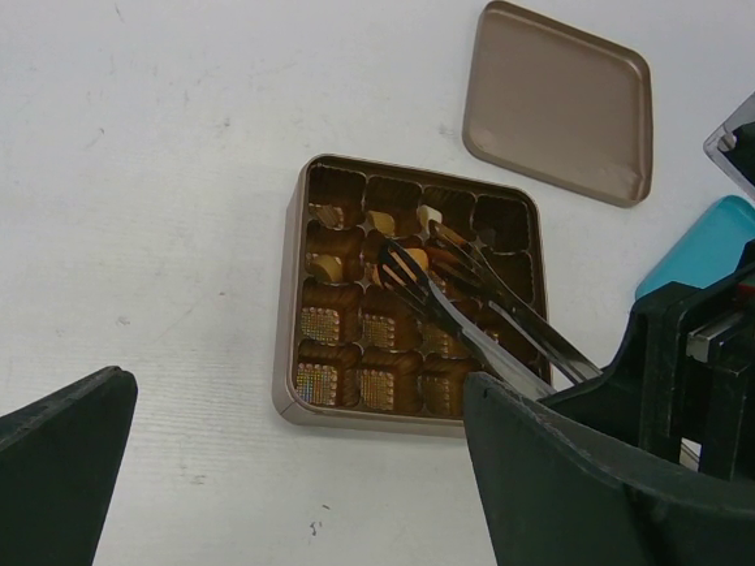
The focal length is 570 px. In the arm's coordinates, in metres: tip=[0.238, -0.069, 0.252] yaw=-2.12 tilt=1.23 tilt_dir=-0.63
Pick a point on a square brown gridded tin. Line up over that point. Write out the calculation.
Square brown gridded tin: pixel (365, 358)
Going straight down, the gripper lands at: (225, 462)
Gap right in the picture ≈ 0.091 m
Gap up in the picture ≈ 0.073 m
Picture right, in the arm's axes = (cos(yaw), sin(yaw)) = (cos(-2.12), sin(-2.12)) = (-0.522, -0.853)
Picture up, in the arm's axes = (-sin(yaw), cos(yaw)) = (0.853, -0.522)
Move = gap right * picture right + gap up * picture up = 0.091 * (-0.522, -0.853) + 0.073 * (0.853, -0.522) = (0.015, -0.116) m
New position = tip + move = (0.238, -0.069) + (0.015, -0.116) = (0.253, -0.185) m
Distance to move = sqrt(0.015^2 + (-0.116)^2) = 0.117 m
Lined up already (within 0.02 m)? 0.117 >= 0.02, so no
